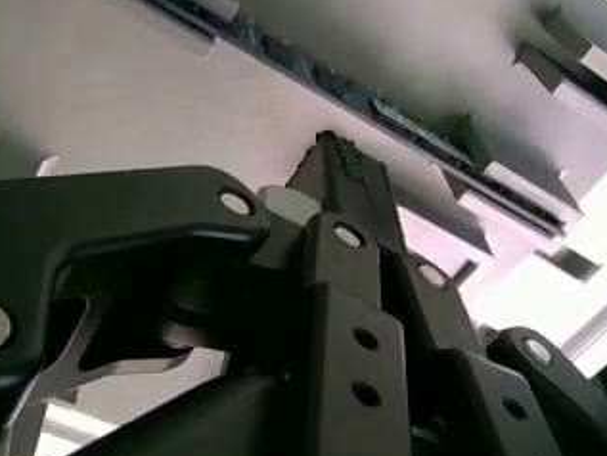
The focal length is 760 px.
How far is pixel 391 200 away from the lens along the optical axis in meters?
0.152

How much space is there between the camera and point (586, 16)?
0.199 meters

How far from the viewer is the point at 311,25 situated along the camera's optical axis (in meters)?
0.194

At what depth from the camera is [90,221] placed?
0.097 metres

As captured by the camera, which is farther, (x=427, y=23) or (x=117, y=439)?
(x=427, y=23)

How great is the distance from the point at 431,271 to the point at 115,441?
7.2 centimetres

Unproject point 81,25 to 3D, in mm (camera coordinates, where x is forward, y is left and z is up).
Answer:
(190, 56, 51)

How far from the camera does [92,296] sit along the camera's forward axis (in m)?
0.100

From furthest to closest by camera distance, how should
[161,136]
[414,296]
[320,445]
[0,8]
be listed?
[161,136] > [0,8] > [414,296] > [320,445]

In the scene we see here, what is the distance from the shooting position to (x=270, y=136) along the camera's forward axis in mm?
211

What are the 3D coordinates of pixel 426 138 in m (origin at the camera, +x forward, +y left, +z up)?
(0.197, -0.032, 0.023)

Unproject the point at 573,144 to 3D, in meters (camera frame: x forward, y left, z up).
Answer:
(0.220, -0.078, 0.024)

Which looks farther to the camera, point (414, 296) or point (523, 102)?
point (523, 102)

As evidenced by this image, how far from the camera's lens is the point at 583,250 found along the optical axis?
0.251 metres

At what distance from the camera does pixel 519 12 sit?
7.76 inches

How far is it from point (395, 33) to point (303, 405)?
137mm

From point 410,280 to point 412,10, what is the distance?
3.75 inches

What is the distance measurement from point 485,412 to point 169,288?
0.047 metres

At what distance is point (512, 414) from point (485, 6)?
0.418 feet

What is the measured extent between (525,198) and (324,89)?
0.205 feet

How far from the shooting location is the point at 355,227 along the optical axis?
0.127 m

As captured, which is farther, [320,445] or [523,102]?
[523,102]

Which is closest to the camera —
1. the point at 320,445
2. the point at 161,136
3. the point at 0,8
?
the point at 320,445
